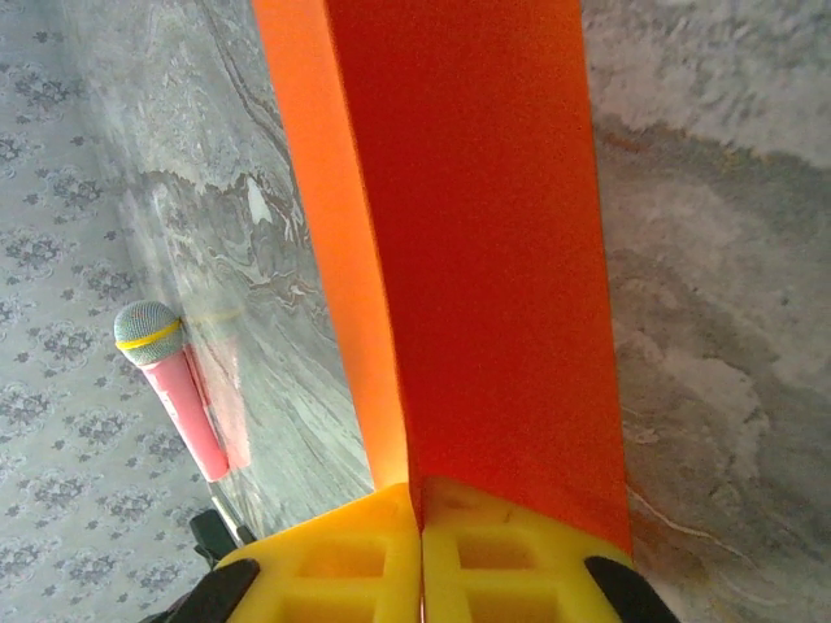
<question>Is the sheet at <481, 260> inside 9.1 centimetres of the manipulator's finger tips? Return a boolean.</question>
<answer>true</answer>
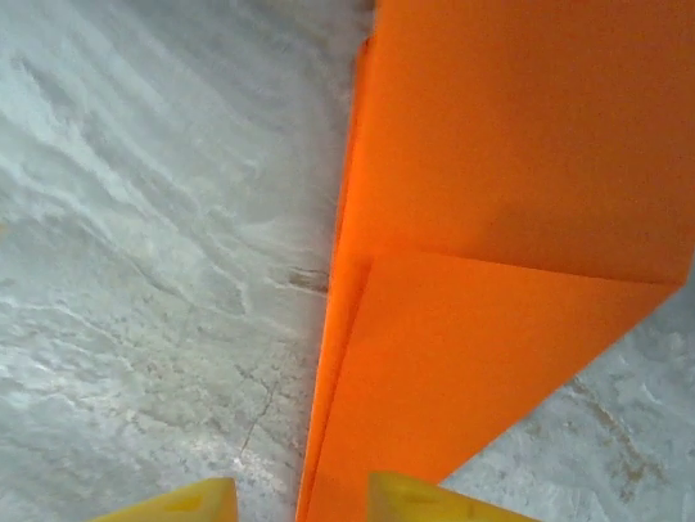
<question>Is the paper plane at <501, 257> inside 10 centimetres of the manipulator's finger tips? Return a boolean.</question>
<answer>true</answer>
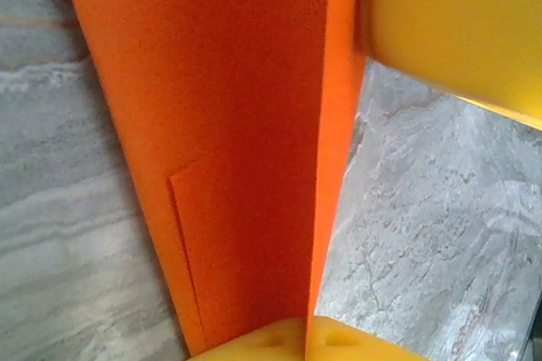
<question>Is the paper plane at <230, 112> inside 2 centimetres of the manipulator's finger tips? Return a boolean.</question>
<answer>false</answer>
